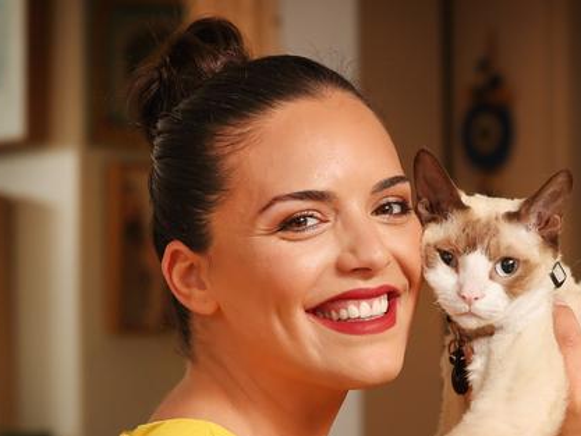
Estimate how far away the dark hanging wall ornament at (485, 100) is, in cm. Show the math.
Endpoints: (488, 42), (488, 173)
Actual size ≈ 32.3 cm
Apparent size = 173 - 42 = 131 px
Focal length ≈ 1020 px
Distance from the camera = focal length × actual size / apparent size = 1020 × 32.3 / 131 = 251.5 cm
